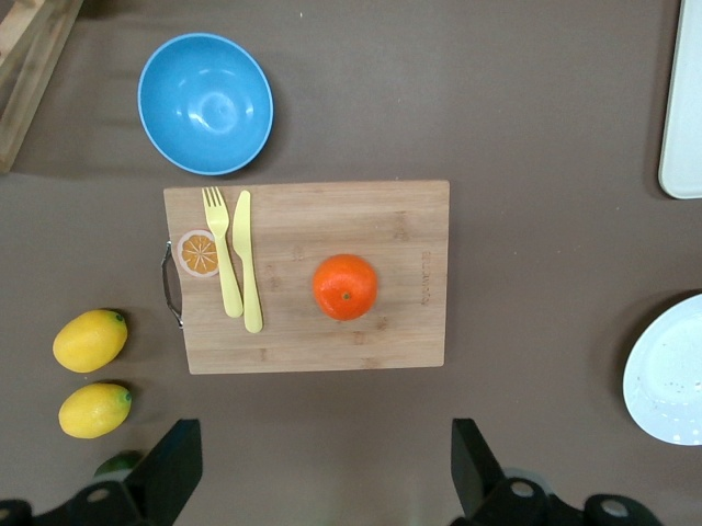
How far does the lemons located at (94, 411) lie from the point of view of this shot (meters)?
I'd estimate 0.512 m.
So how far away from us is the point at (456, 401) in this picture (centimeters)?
Around 57.9 cm.
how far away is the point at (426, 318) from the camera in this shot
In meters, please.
That's 0.536 m.
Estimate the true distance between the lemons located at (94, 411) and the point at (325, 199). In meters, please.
I'd say 0.379 m.
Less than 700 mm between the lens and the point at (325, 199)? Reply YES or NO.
YES
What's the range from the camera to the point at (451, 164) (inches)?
About 19.6 in.
